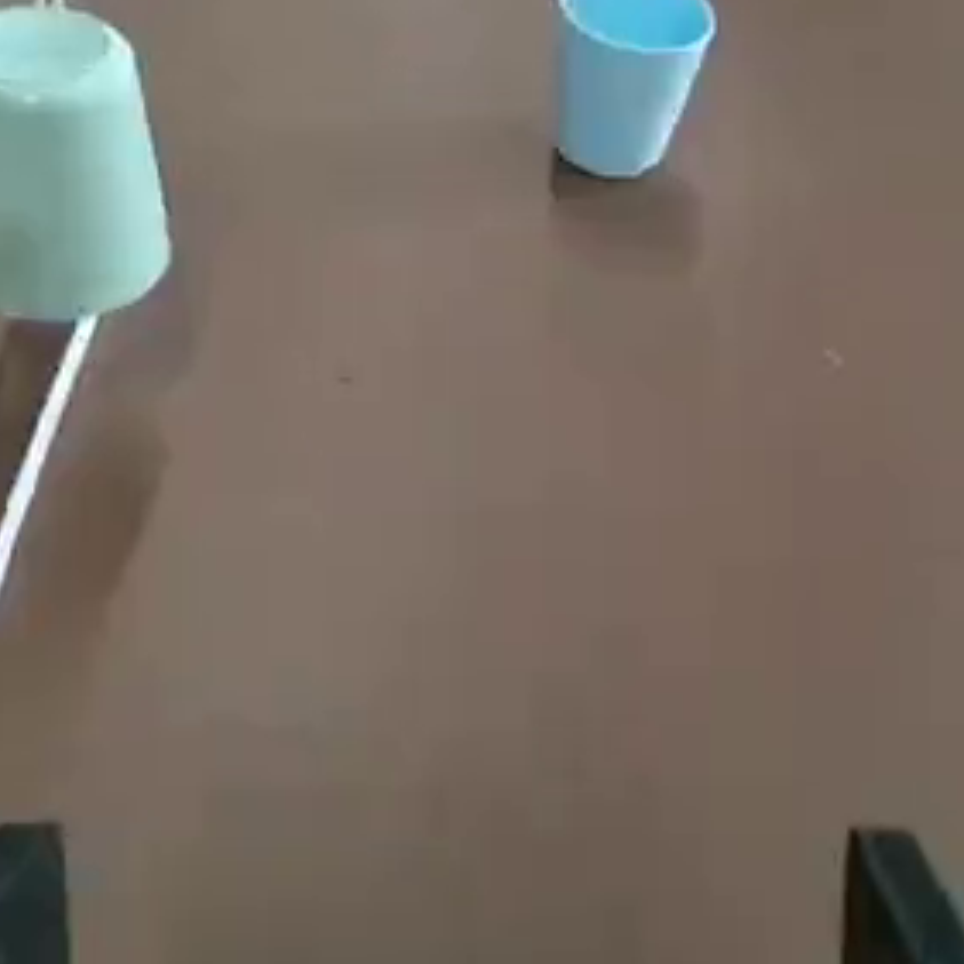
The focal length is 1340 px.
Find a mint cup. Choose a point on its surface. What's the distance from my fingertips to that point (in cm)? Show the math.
Where the fingertips would meet: pixel (467, 849), depth ≈ 15.6 cm
Mint cup: pixel (60, 159), depth ≈ 41.3 cm
Ahead = object depth - fingertip depth = 41.3 - 15.6 = 25.7 cm
Right of the fingertips ≈ -14.0 cm
Down from the fingertips ≈ -13.1 cm
Straight-line distance = sqrt(ahead^2 + right^2 + down^2) = sqrt(25.7^2 + (-14.0)^2 + (-13.1)^2) = 32.1 cm
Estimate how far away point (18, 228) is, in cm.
42.6
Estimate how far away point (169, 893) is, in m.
0.41
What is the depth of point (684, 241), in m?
0.66
